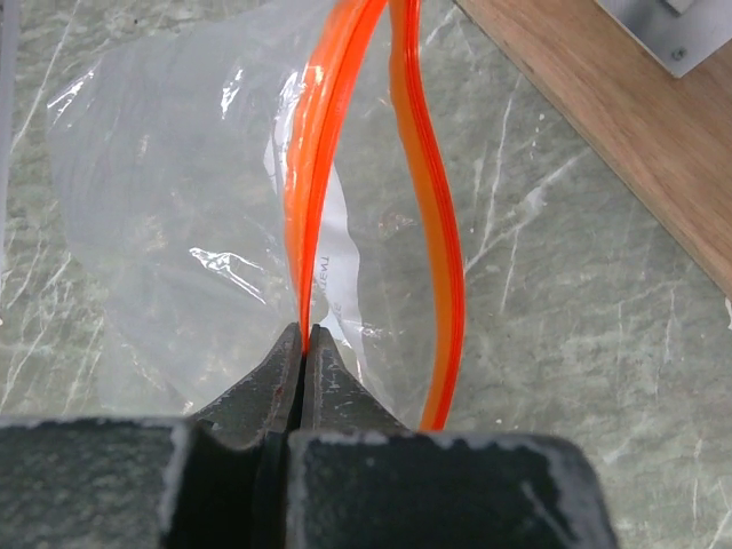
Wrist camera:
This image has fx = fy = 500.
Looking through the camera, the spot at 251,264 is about 34.7 centimetres away.
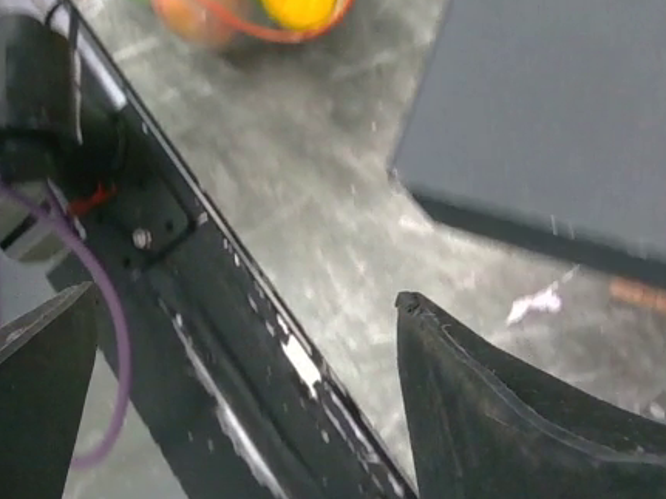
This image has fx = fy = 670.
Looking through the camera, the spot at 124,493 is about 44.1 centimetres away.
